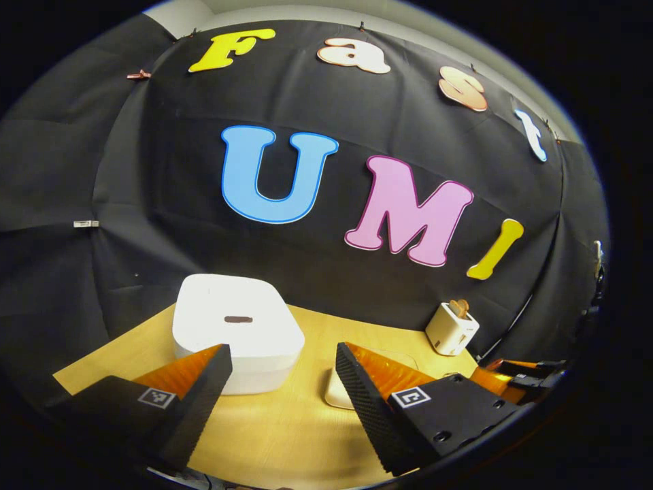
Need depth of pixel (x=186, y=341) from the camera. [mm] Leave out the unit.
241
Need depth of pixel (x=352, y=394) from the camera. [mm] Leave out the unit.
100
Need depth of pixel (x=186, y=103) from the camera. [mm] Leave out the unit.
453
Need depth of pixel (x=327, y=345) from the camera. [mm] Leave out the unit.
600
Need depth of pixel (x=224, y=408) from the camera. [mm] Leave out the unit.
267
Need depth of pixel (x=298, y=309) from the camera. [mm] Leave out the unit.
766
